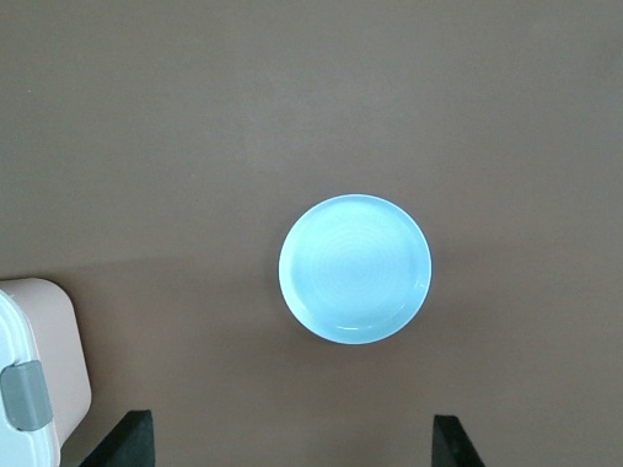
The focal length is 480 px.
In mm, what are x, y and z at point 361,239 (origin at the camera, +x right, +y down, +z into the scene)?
(62, 7, 581)

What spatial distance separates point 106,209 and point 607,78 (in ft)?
2.048

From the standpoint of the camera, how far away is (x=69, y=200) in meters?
0.585

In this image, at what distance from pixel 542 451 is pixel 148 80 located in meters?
0.688

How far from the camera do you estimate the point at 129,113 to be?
573 mm

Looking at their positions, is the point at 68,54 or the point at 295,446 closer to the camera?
the point at 68,54

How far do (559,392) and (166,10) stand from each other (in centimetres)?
67.8

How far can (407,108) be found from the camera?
568mm

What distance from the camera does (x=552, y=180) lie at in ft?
1.880

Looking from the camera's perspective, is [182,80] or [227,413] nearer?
[182,80]

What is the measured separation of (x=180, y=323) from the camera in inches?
23.61

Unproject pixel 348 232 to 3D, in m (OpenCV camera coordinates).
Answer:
(0.045, 0.000, 0.580)

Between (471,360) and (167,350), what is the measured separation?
0.388 m

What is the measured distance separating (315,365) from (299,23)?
415mm

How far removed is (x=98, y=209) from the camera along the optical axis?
23.06 inches

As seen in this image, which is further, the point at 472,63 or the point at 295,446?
the point at 295,446

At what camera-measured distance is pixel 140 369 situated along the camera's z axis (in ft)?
1.991

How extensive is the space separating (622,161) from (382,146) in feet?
0.972

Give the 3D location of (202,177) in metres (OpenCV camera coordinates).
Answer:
(-0.131, -0.067, 0.580)

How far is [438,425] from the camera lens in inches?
5.36

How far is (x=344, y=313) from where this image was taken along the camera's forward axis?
59.2 centimetres
